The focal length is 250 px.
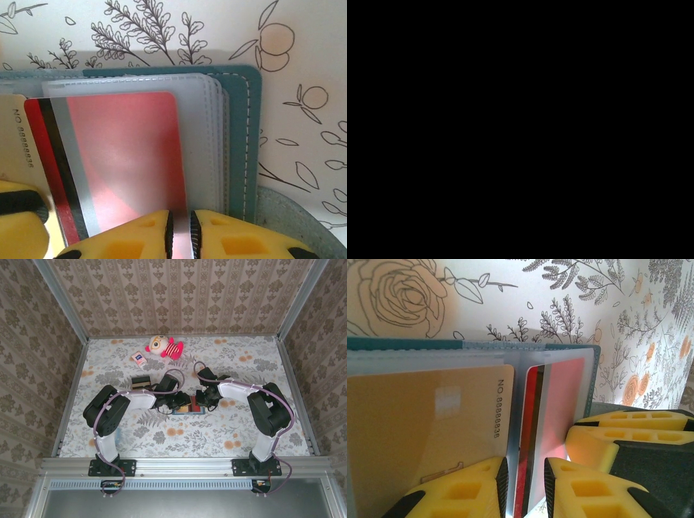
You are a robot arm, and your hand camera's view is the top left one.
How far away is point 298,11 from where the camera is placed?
66 millimetres

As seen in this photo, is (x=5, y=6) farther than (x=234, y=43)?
Yes

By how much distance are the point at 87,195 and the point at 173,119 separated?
0.155 feet

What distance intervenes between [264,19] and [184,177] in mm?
54

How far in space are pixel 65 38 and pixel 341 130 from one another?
0.097 m

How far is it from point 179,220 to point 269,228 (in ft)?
0.104

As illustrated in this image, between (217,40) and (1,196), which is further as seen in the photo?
(1,196)

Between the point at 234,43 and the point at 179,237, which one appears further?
the point at 179,237

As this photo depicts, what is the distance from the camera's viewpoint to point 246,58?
0.242 ft

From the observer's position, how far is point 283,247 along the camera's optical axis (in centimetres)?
6.2

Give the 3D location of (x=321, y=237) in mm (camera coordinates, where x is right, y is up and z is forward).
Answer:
(45, -33, 75)

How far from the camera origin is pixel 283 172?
0.270ft

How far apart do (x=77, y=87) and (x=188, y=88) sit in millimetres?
36

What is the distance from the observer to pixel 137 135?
3.22 inches

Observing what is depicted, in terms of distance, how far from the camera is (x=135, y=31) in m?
0.082

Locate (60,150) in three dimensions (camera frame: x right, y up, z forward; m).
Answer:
(-0.041, -0.007, 0.091)

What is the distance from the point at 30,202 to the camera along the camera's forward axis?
0.102 metres

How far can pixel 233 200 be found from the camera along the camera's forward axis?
0.085m

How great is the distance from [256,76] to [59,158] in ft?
0.241

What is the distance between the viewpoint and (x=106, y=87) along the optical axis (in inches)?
3.11

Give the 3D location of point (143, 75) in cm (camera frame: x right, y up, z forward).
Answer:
(-0.9, 1.7, 7.9)
